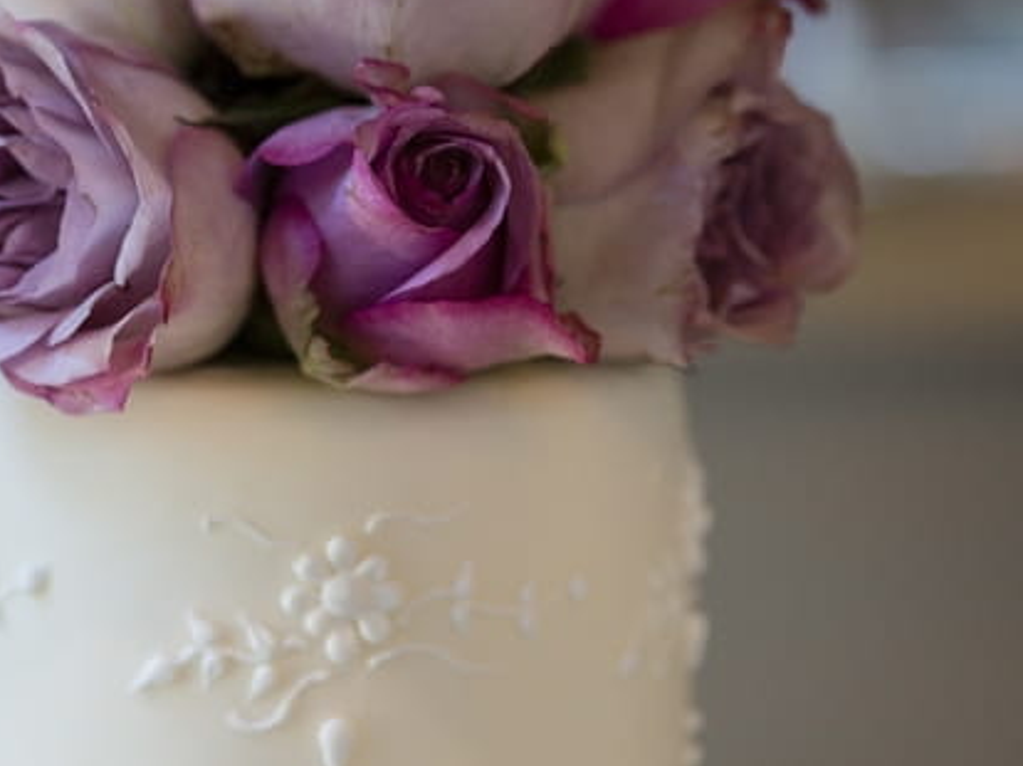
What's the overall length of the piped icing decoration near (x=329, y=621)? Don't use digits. Seven centimetres.
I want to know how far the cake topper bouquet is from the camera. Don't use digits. Eighty centimetres.
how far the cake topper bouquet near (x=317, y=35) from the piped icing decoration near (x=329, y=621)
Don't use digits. Eleven centimetres.
